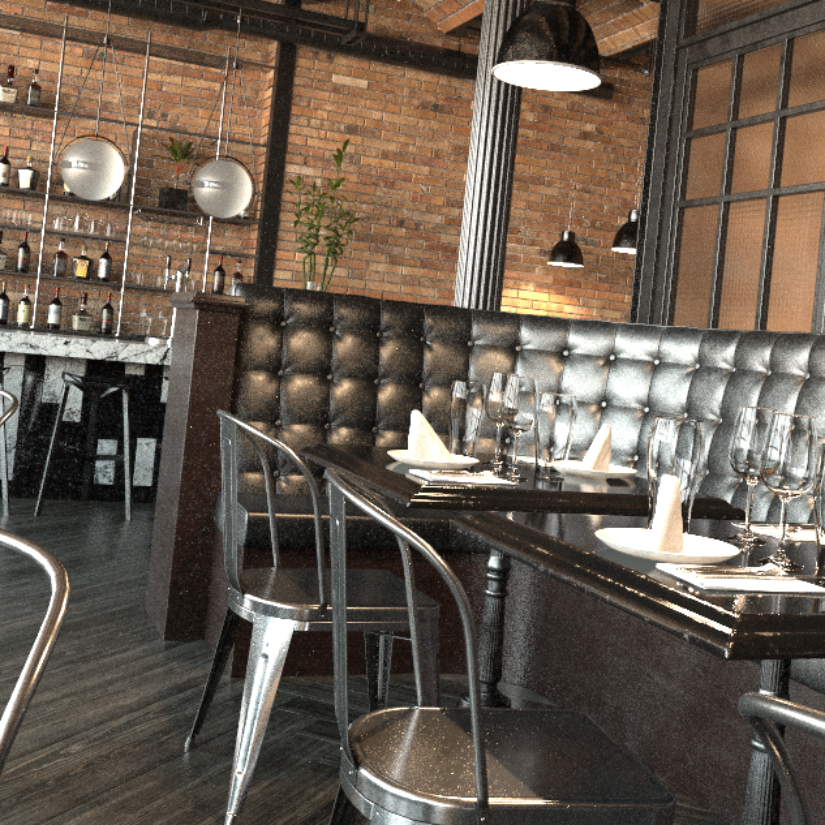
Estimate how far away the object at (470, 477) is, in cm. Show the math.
Opposite edges: (408, 473), (518, 480)
True span ≈ 25.3 cm
Span in the image = √((518 - 408)² + (480 - 473)²) = 110 px
Focal length ≈ 1160 px
Distance = focal length · true span / span in the image = 1160 · 25.3 / 110 = 266.8 cm
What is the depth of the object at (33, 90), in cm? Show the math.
Opposite edges: (35, 69), (33, 107)
True span ≈ 26.4 cm
Span in the image = √((35 - 33)² + (107 - 69)²) = 38 px
Distance = focal length · true span / span in the image = 1160 · 26.4 / 38 = 805.9 cm
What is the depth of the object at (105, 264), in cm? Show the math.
Opposite edges: (105, 242), (104, 282)
True span ≈ 28.0 cm
Span in the image = √((105 - 104)² + (282 - 242)²) = 40 px
Distance = focal length · true span / span in the image = 1160 · 28.0 / 40 = 812.0 cm
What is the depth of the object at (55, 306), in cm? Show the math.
Opposite edges: (56, 288), (56, 330)
True span ≈ 30.0 cm
Span in the image = 330 - 288 = 42 px
Distance = focal length · true span / span in the image = 1160 · 30.0 / 42 = 828.6 cm
